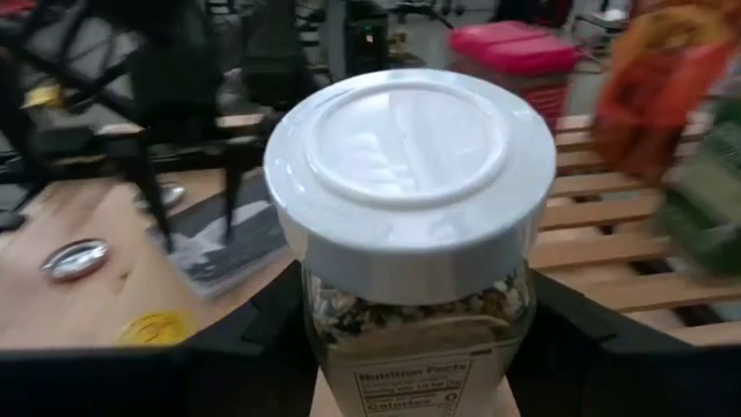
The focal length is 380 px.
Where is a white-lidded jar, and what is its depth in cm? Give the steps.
Location: (410, 155)
Edge pixels: (288, 243), (533, 243)
Size in pixels = 533 - 288 = 245 px
Physical size ≈ 4.0 cm
Depth = focal length * physical size / size in pixels = 380 * 4.0 / 245 = 6.2 cm
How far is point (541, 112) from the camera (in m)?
0.188
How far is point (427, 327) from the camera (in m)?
0.067
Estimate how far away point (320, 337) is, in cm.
7.1
